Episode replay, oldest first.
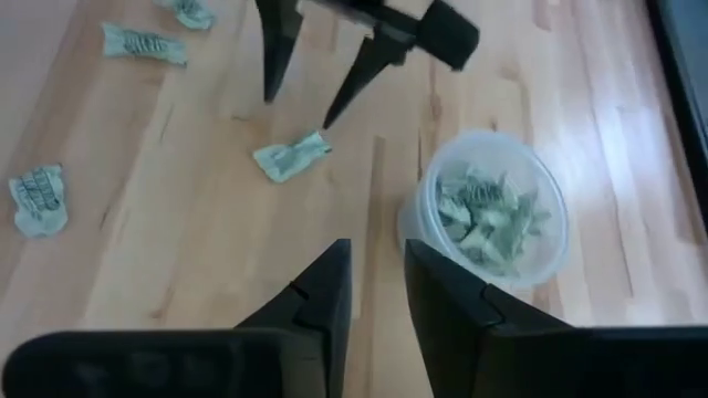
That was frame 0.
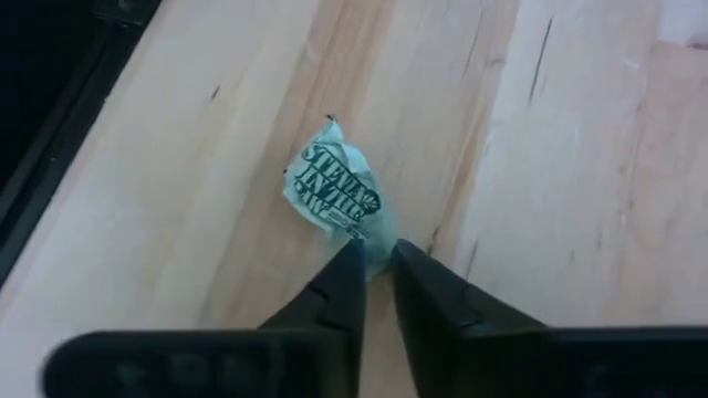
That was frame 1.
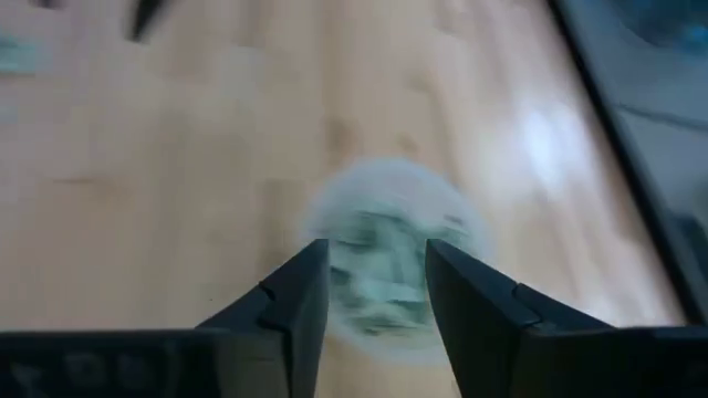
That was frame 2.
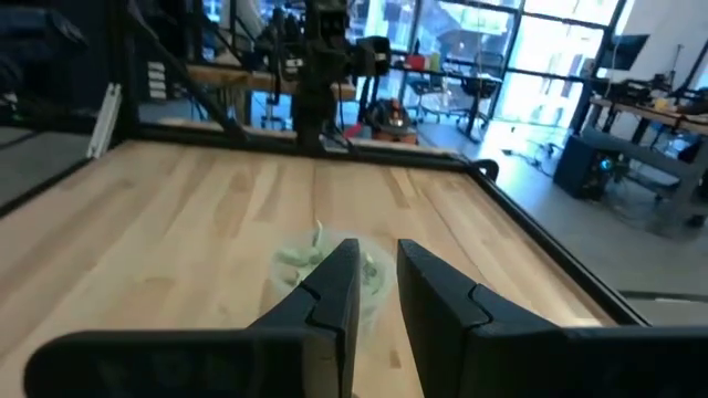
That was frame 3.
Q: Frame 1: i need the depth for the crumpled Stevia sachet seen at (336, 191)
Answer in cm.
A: 10 centimetres
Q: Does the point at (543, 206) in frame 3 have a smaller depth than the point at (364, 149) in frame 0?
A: no
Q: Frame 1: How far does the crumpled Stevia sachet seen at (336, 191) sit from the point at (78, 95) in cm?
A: 11 centimetres
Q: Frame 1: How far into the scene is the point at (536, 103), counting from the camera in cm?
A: 12 centimetres
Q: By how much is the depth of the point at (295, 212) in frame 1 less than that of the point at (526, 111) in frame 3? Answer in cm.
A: 438 centimetres
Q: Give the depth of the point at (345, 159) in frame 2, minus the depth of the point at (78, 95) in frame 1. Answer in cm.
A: 16 centimetres
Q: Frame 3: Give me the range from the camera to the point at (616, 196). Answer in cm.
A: 324 centimetres
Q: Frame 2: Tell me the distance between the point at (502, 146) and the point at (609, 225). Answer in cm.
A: 14 centimetres
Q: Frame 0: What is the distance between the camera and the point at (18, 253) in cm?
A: 22 centimetres
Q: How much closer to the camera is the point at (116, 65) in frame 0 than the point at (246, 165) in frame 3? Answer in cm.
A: 41 centimetres
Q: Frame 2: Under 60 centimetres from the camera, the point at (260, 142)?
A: yes
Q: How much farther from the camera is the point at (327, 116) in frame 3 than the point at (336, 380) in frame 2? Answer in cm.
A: 52 centimetres
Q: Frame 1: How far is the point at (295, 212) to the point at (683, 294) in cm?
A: 11 centimetres
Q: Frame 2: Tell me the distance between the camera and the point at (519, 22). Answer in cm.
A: 48 centimetres
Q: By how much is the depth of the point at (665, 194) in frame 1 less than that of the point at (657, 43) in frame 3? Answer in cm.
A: 334 centimetres
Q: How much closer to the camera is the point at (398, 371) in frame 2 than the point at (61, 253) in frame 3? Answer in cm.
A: 15 centimetres
